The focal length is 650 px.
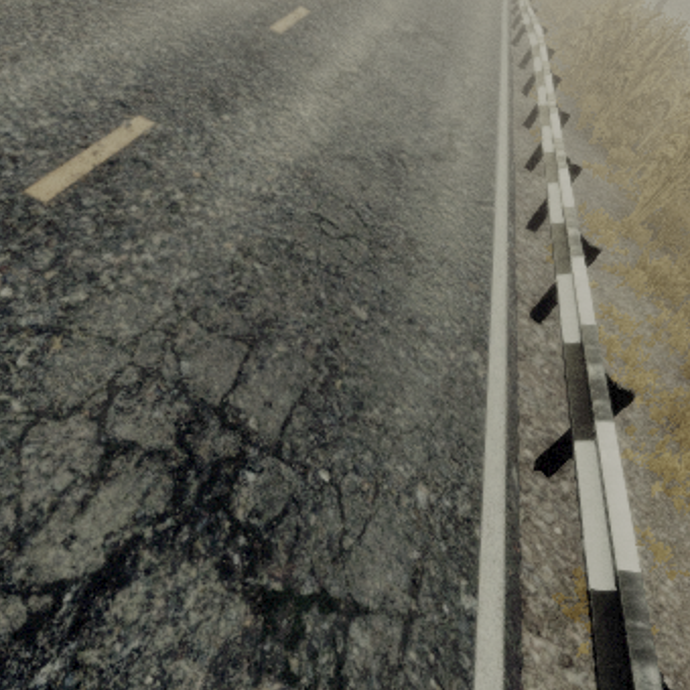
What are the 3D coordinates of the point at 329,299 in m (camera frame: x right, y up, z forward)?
(-0.14, 0.36, 4.96)

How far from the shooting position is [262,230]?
17.0 feet

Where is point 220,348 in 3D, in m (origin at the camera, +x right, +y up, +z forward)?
(-0.80, -0.01, 4.04)

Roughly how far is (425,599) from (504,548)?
77 cm

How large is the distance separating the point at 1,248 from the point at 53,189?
2.62ft

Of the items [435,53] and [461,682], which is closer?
[461,682]

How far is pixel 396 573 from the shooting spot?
3534mm

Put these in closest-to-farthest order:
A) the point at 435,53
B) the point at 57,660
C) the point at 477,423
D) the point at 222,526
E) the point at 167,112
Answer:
1. the point at 57,660
2. the point at 222,526
3. the point at 477,423
4. the point at 167,112
5. the point at 435,53

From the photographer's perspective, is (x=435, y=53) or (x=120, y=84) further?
(x=435, y=53)

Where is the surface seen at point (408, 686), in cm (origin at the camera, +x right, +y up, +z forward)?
(28, -158, 313)

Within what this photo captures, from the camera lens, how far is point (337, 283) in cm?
516

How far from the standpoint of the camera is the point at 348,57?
30.7ft

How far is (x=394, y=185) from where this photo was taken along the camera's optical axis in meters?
6.93

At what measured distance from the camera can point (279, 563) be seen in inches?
127

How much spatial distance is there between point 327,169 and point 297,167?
391 millimetres

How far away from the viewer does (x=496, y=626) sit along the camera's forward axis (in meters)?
3.64

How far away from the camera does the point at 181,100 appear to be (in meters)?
6.20

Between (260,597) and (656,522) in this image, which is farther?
(656,522)

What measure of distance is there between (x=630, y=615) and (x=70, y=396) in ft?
9.18

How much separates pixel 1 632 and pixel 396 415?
2.66 meters

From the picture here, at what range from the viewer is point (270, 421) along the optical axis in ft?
12.6

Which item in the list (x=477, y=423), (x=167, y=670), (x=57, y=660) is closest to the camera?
(x=57, y=660)
